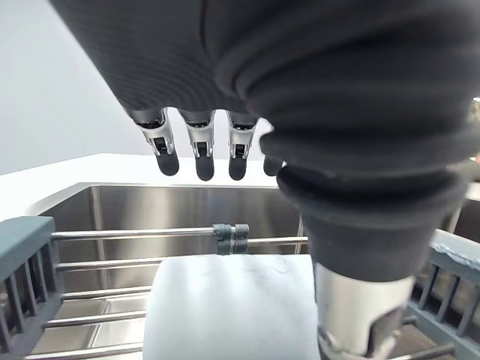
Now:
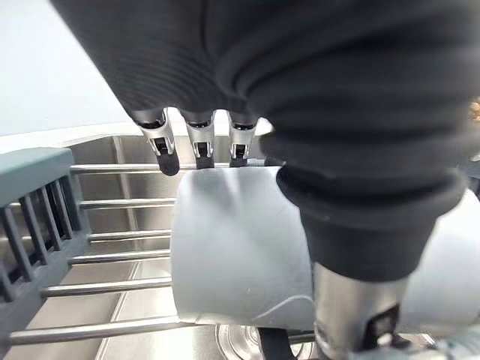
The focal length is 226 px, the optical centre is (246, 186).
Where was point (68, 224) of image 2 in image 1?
[44, 288]
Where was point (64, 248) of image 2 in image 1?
[38, 312]
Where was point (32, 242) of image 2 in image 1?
[13, 310]
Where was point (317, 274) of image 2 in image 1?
on the gripper
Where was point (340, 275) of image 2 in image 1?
on the gripper
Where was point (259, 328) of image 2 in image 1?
out of view
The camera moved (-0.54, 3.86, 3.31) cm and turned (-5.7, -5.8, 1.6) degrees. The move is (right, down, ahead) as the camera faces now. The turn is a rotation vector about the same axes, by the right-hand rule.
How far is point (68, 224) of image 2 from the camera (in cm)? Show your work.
Match in image 1: (44, 288)
Lens distortion: small
With the camera's turn undone = (44, 288) rotated by (5.7, 5.8, -1.6) degrees = (90, 260)
Disparity in y = 260 - 224 = 36 px
Pixels from centre = 260 - 186 = 74 px
Depth = (focal length × move down - pixels from centre × move ahead) / disparity = (226 × 3.86 - 74 × 3.31) / 36 = (872.36 - 244.94) / 36 = 627.42 / 36 = 17.4 cm
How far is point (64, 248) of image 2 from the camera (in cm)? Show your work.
Match in image 1: (38, 312)
Lens distortion: small
With the camera's turn undone = (38, 312) rotated by (5.7, 5.8, -1.6) degrees = (88, 280)
Disparity in y = 280 - 248 = 32 px
Pixels from centre = 280 - 186 = 94 px
Depth = (focal length × move down - pixels from centre × move ahead) / disparity = (226 × 3.86 - 94 × 3.31) / 32 = (872.36 - 311.14) / 32 = 561.22 / 32 = 17.5 cm
